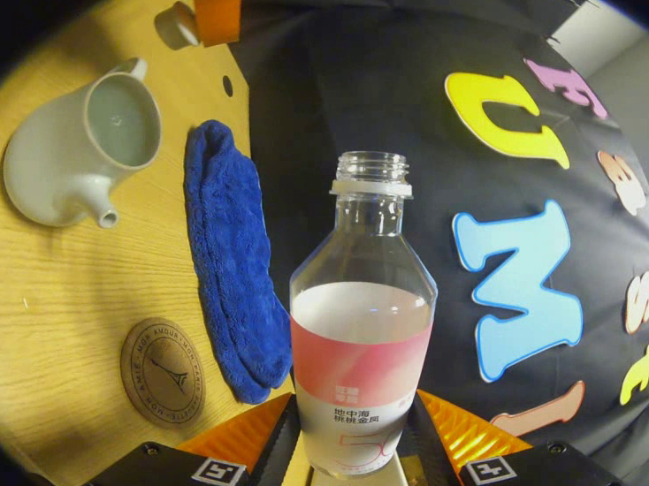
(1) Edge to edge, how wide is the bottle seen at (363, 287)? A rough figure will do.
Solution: 5 centimeters
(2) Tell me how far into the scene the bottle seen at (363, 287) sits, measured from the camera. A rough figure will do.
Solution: 9 centimeters
